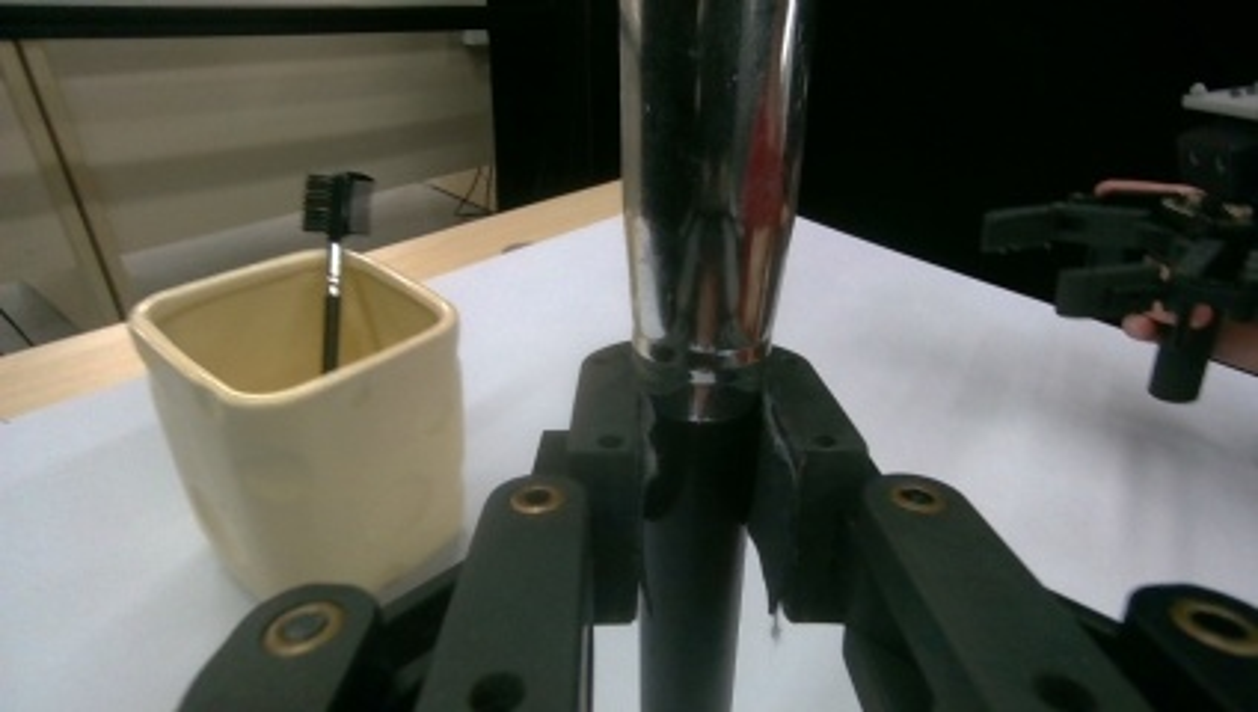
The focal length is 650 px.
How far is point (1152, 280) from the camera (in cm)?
28.8
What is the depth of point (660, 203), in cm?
7.5
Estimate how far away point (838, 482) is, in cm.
7.1
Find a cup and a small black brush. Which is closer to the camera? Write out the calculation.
Cup: at (298, 431), depth ≈ 18.1 cm
Small black brush: at (339, 209), depth ≈ 24.3 cm
Depths: 18.1 < 24.3
Closer to the camera: cup
